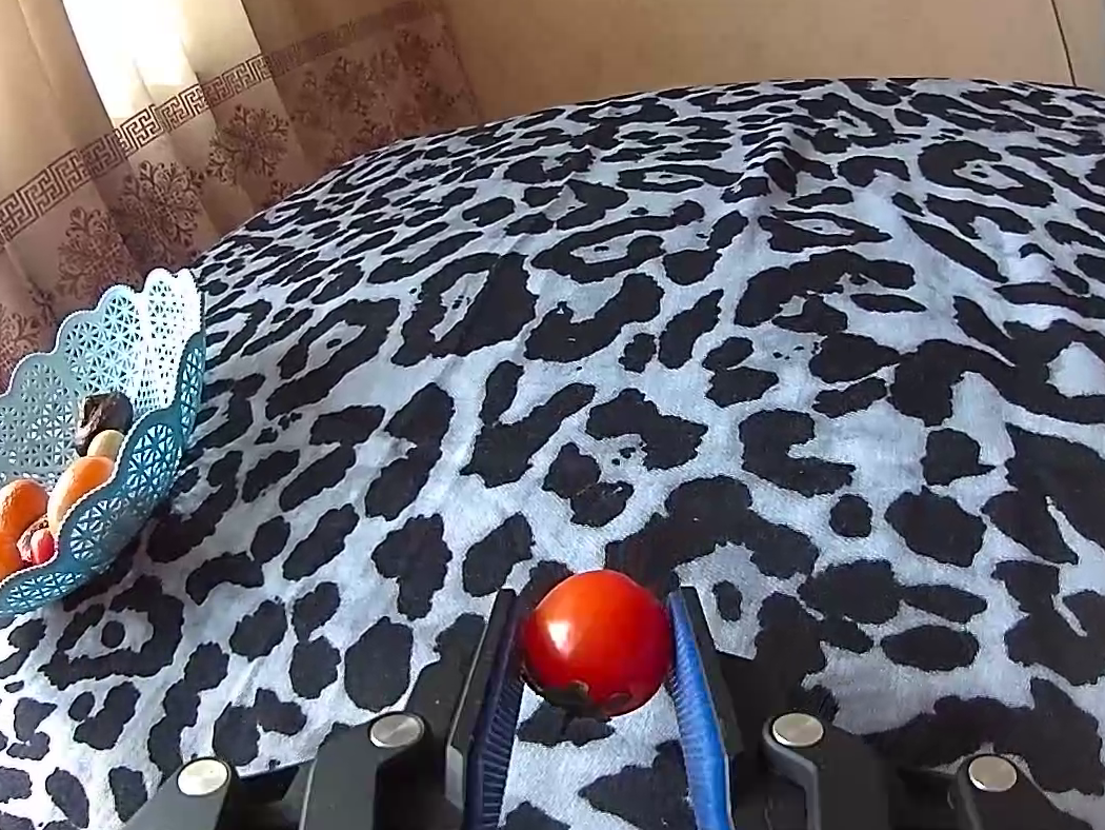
Input: will need to grip the tomato located at x=599, y=638, how wide is it
[cm] Return JSON.
Output: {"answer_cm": 3}
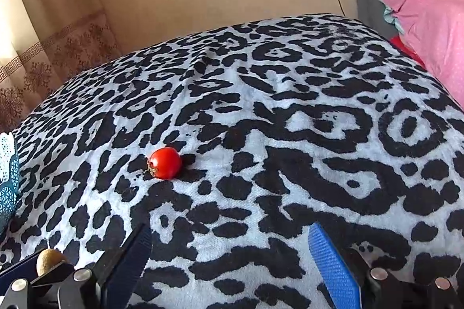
Input: will need to grip the red tomato located at x=164, y=162, how wide is it
[cm] Return JSON.
Output: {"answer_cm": 3}
